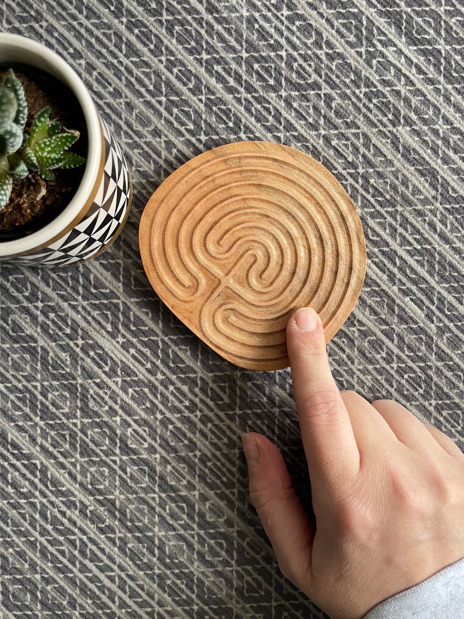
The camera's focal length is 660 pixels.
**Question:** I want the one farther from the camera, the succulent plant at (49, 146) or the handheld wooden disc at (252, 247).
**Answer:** Farther: the handheld wooden disc

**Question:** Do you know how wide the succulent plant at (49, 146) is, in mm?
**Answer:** Around 26 millimeters, I'd say.

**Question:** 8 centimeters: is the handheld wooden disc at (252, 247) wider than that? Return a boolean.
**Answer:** True

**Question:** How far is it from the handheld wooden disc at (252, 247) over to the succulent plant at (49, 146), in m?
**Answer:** They're about 0.119 meters apart.

